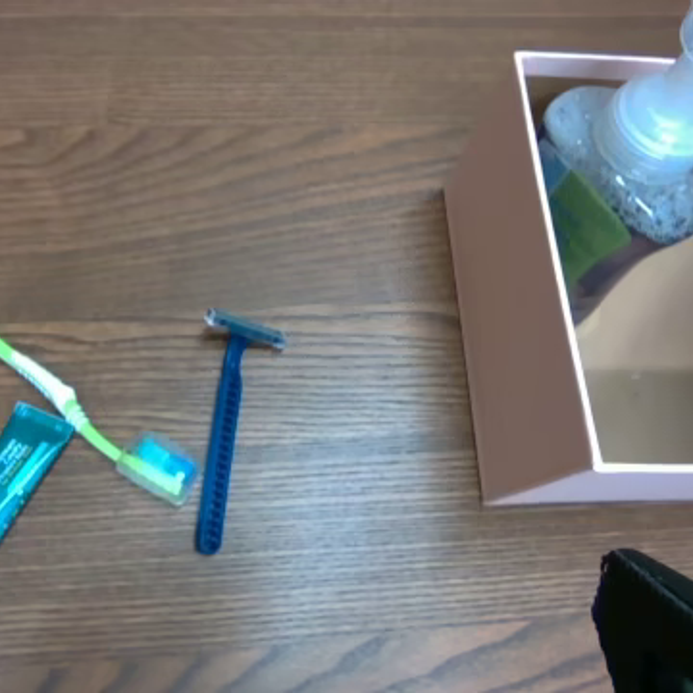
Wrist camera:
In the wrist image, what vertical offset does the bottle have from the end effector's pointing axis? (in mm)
39mm up

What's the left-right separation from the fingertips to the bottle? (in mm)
133mm right

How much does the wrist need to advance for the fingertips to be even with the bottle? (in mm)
~189mm

